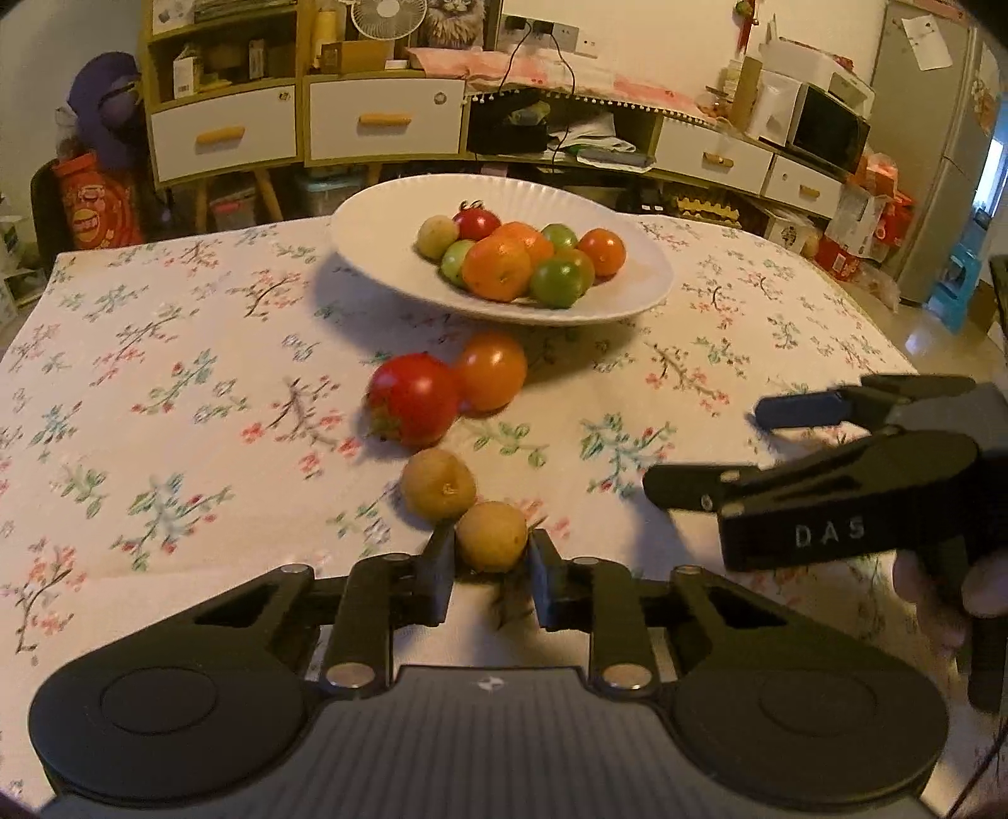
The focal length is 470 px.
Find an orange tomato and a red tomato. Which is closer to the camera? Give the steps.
Orange tomato: at (492, 371), depth: about 20.1 cm
Red tomato: at (413, 398), depth: about 17.7 cm
Depths: 17.7 < 20.1
Answer: red tomato
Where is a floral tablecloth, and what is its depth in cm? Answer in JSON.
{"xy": [188, 377], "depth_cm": 20.5}
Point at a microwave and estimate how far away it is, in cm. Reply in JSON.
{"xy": [826, 128], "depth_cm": 100.8}
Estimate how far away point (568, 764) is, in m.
0.04
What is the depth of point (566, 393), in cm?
22.6
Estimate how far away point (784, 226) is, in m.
1.30
